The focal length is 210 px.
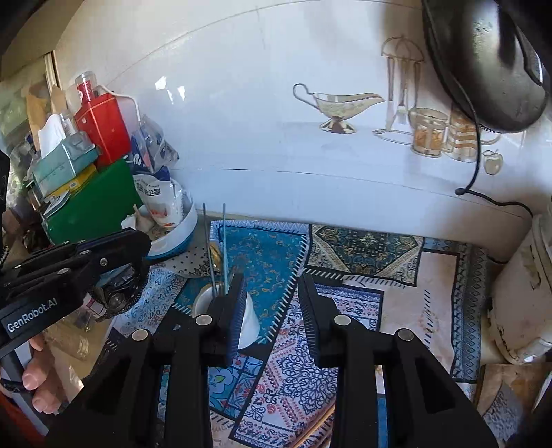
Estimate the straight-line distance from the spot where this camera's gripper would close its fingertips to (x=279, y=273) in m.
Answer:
0.305

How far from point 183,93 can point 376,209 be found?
16.84 inches

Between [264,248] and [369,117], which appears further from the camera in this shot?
[264,248]

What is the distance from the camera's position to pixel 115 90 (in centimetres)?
35.0

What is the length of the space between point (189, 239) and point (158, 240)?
0.090m

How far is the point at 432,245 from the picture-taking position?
34.0 cm

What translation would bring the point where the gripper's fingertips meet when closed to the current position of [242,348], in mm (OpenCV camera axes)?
(-48, 170, 190)

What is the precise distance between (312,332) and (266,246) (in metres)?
0.403

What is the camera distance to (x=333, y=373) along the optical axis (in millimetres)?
267

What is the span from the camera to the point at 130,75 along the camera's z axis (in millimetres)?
314

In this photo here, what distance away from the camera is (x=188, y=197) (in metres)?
0.474

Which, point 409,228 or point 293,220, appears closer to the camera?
point 409,228

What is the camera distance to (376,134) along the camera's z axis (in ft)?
0.880

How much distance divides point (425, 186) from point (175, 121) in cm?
49.6

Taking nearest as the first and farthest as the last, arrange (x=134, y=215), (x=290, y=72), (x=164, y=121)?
1. (x=290, y=72)
2. (x=164, y=121)
3. (x=134, y=215)

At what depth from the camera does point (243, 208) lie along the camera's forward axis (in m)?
0.489

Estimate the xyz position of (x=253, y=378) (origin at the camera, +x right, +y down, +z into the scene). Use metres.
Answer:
(-0.027, 0.244, 0.280)

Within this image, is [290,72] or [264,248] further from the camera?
[264,248]

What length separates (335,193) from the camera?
37.3cm

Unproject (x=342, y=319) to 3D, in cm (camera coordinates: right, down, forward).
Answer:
(2.9, 3.7, 7.7)

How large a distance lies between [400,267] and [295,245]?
23.6cm

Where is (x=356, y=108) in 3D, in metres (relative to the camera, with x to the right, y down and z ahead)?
(0.124, -0.172, 0.254)

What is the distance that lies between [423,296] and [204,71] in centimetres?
58.3

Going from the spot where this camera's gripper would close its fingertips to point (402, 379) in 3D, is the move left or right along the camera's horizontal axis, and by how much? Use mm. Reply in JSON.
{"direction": "right", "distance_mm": 42}

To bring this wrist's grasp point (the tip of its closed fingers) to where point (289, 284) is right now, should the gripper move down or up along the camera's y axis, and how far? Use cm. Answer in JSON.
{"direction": "down", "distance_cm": 7.5}

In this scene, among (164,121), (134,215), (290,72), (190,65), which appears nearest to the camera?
(290,72)

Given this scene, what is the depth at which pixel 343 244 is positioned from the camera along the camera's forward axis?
1.388 feet
